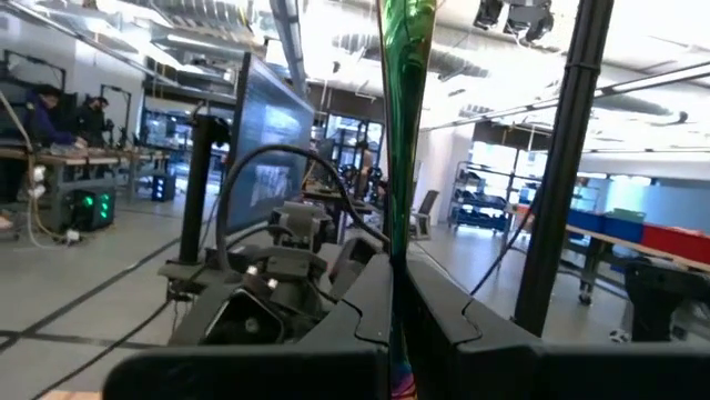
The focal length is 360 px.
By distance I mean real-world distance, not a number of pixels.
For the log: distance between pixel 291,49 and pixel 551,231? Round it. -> ~13 feet.
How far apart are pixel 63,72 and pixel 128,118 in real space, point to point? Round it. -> ~3 feet.
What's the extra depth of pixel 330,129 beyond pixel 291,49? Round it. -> ~4 feet.
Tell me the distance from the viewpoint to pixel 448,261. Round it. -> ~15 feet.
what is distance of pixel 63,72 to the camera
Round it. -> ~15 feet.
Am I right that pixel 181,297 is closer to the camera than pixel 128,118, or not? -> Yes.
